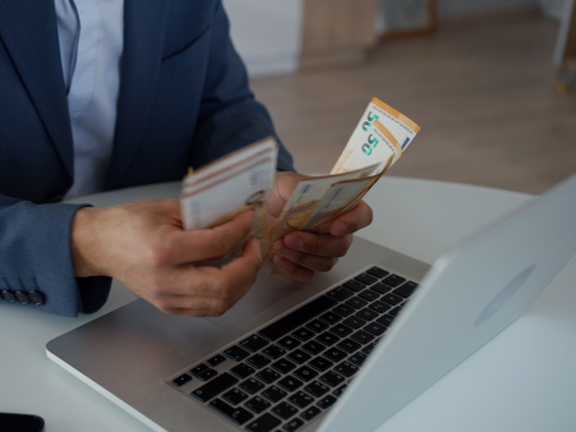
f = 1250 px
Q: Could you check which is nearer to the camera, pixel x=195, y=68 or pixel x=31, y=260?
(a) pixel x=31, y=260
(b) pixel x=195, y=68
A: (a) pixel x=31, y=260
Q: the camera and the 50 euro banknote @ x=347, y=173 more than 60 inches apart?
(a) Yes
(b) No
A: (b) No
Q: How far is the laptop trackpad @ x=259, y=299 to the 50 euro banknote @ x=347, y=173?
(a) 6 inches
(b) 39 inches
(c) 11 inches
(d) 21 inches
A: (a) 6 inches
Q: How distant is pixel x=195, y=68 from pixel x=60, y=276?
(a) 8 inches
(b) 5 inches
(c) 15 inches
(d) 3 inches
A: (c) 15 inches
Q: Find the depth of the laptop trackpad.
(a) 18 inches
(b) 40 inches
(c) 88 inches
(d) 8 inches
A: (b) 40 inches
